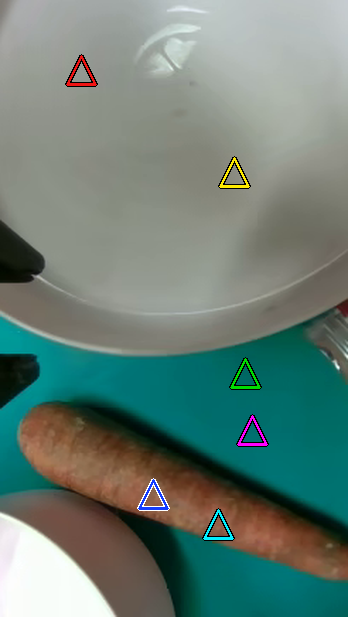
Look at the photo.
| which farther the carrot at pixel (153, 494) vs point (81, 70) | point (81, 70) |
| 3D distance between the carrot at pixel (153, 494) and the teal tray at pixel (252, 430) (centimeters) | 4.0 |
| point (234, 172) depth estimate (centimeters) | 15.8 |
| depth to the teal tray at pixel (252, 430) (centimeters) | 16.1 |
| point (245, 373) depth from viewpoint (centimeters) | 16.1 |
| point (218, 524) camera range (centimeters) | 14.6 |
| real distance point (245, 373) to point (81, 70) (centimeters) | 13.2 |
